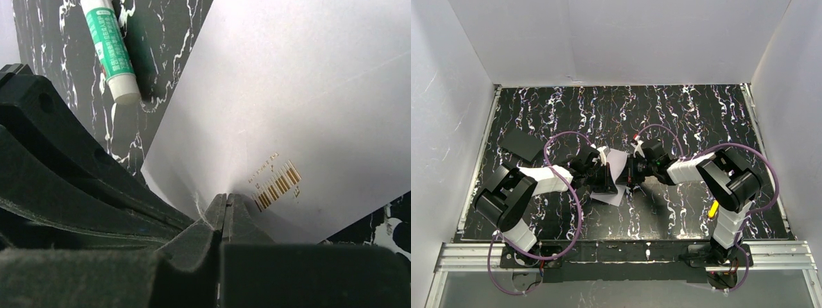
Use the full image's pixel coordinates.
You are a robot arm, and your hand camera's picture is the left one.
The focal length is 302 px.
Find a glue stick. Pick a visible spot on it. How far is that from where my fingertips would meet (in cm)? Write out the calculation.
Where the fingertips would meet: pixel (226, 200), depth ≈ 14.9 cm
Glue stick: pixel (108, 47), depth ≈ 19.7 cm
Forward = object depth − fingertip depth = 19.7 − 14.9 = 4.8 cm
Right of the fingertips ≈ -8.1 cm
Down from the fingertips ≈ -9.5 cm
Distance = √(forward² + right² + down²) = √(4.8² + (-8.1)² + (-9.5)²) = 13.4 cm
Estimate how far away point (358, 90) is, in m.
0.096
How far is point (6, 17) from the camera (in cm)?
50.5
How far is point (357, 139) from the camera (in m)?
0.101
